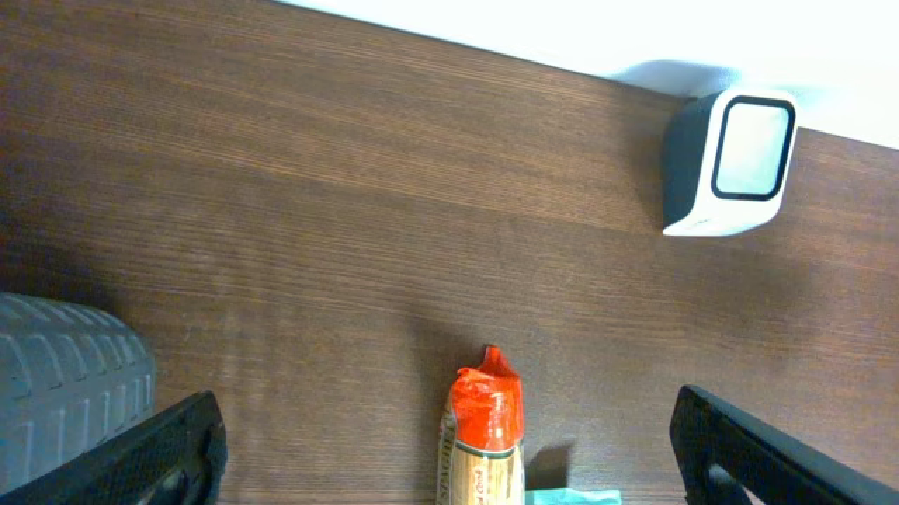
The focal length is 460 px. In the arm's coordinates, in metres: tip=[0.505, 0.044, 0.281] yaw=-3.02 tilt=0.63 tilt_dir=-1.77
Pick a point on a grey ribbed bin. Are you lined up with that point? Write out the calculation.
Grey ribbed bin: pixel (76, 359)
Where the gripper would land if it went straight down: (371, 340)
Offset right in the image ≈ -0.156 m
Offset up in the image ≈ -0.003 m
Image right, in the arm's axes = (cos(yaw), sin(yaw)) = (cos(-3.02), sin(-3.02)) = (-0.993, -0.121)
Image up, in the arm's axes = (-sin(yaw), cos(yaw)) = (0.121, -0.993)
Move = offset right · image right + offset up · image up = -0.156 · (-0.993, -0.121) + (-0.003) · (0.121, -0.993) = (0.155, 0.022) m
New position = tip + move = (0.505, 0.044) + (0.155, 0.022) = (0.660, 0.066) m
Length of the move = √(0.155² + 0.022²) = 0.157 m
Lined up (within 0.02 m)? 0.157 ≥ 0.02, so no
